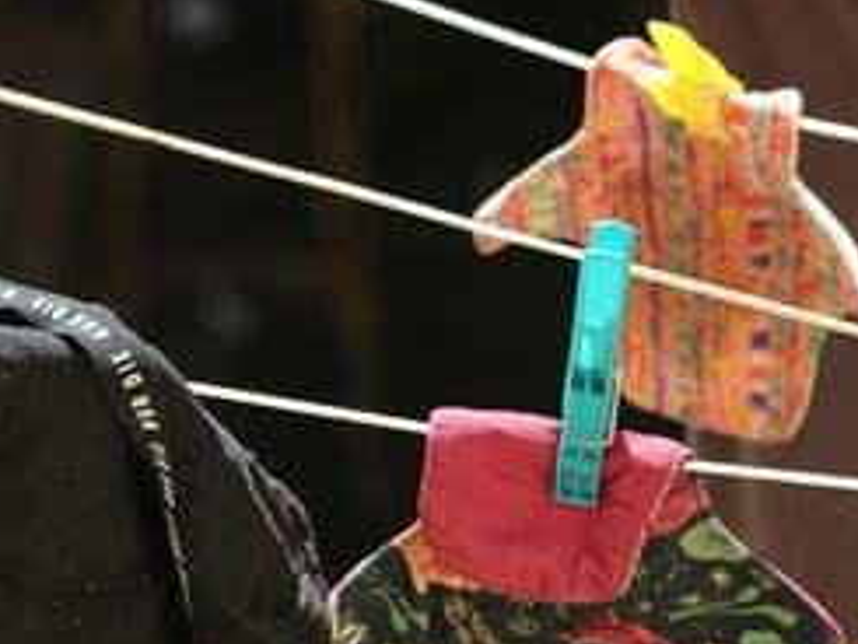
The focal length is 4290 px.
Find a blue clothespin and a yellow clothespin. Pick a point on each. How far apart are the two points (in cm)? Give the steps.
Blue clothespin: at (593, 362), depth ≈ 119.8 cm
Yellow clothespin: at (691, 82), depth ≈ 130.7 cm
Offset in the image plane ≈ 9.1 cm
Depth offset = 130.7 - 119.8 = 10.9 cm
Straight-line distance = sqrt(offset in the image plane^2 + depth offset^2) = sqrt(9.1^2 + 10.9^2) = 14.2 cm
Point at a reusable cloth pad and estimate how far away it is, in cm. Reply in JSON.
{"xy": [586, 631], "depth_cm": 127.6}
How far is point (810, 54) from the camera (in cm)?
143.5
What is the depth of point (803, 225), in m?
1.351
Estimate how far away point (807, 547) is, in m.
1.518
